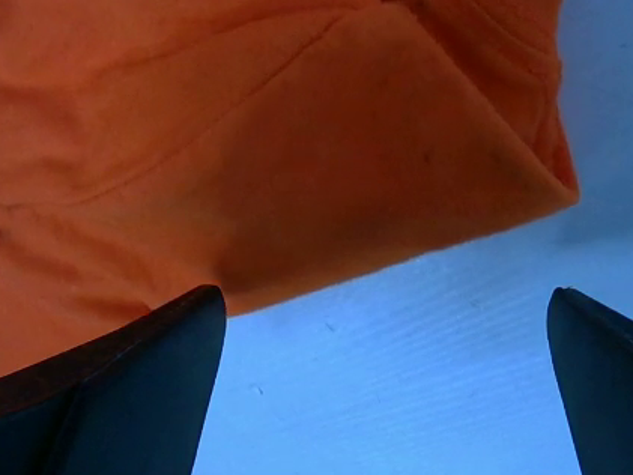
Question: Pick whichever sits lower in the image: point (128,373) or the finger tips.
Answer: point (128,373)

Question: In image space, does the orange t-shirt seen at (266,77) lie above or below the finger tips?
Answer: above

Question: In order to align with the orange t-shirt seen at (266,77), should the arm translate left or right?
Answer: left

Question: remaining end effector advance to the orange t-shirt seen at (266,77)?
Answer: 0.9 in

